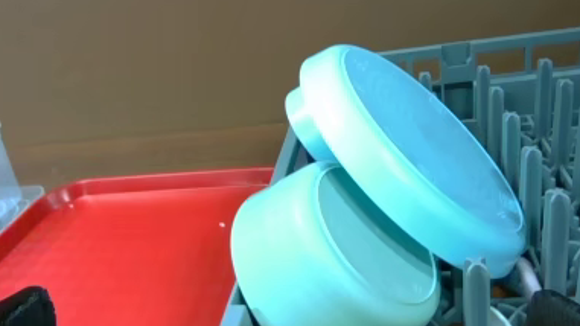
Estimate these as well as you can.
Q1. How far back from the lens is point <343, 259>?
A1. 8.8 inches

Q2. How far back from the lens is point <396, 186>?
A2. 9.7 inches

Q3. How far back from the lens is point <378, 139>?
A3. 10.0 inches

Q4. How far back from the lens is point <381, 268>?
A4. 9.4 inches

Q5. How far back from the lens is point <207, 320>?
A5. 14.2 inches

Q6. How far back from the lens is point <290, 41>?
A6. 23.7 inches

